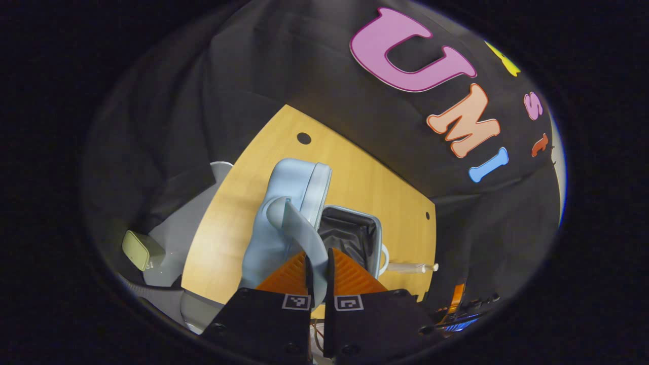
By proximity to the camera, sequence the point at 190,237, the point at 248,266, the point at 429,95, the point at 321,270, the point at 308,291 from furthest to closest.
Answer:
the point at 190,237 > the point at 429,95 > the point at 248,266 > the point at 321,270 > the point at 308,291

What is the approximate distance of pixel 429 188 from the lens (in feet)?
2.64

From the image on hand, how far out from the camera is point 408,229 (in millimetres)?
675

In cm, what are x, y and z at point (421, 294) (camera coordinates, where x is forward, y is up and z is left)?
(60.1, -71.2, -56.2)

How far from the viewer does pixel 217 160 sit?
0.95 meters

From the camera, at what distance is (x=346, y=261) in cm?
11.5

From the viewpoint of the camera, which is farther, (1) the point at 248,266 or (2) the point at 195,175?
(2) the point at 195,175

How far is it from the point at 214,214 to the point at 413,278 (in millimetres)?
898

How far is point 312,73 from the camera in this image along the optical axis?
395 mm

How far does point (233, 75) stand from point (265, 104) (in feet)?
0.69

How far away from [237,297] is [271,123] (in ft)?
1.86

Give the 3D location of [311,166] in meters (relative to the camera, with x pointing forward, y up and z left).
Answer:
(0.206, 0.028, 0.016)

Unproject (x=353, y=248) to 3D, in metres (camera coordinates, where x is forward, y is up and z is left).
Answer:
(0.455, -0.216, -0.088)

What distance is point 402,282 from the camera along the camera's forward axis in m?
0.56

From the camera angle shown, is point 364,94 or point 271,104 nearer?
point 364,94

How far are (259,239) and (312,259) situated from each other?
0.08 metres

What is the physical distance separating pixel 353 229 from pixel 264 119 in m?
0.63

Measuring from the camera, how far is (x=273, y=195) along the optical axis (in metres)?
0.18

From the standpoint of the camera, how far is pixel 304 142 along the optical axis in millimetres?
554

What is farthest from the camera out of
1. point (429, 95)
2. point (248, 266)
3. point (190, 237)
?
point (190, 237)

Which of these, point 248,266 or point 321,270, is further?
point 248,266

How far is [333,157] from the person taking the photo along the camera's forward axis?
59.6 cm

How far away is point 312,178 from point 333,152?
1.429 ft
